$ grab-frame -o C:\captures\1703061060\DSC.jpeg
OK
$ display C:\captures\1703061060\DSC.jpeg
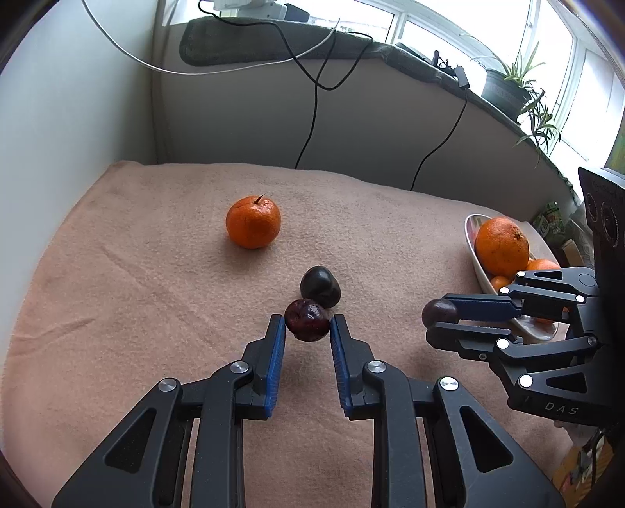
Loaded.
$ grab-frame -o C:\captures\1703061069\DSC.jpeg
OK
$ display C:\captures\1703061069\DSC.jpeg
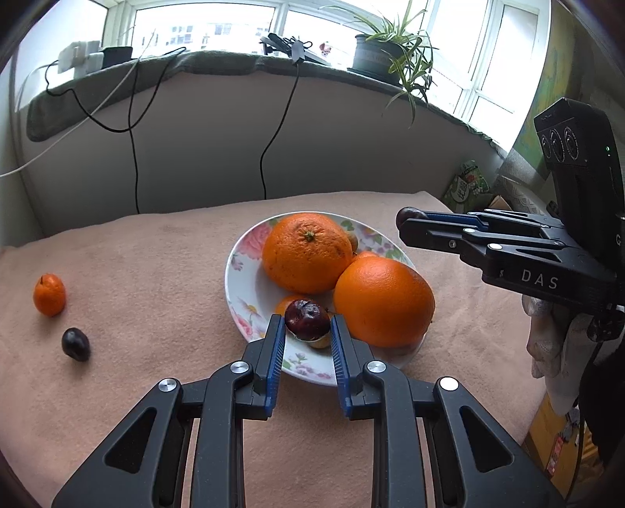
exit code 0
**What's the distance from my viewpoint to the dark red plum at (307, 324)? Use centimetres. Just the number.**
11.4

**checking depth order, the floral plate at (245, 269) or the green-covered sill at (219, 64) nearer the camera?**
floral plate

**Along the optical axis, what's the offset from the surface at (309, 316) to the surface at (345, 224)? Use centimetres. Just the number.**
14.1

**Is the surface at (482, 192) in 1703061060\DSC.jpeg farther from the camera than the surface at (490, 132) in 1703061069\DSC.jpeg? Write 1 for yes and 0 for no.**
0

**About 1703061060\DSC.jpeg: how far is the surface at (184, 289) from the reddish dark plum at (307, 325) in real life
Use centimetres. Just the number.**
8.6

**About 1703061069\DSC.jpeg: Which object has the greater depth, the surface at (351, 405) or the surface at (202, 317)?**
surface at (202, 317)

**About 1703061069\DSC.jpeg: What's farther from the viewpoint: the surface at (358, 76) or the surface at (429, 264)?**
surface at (358, 76)

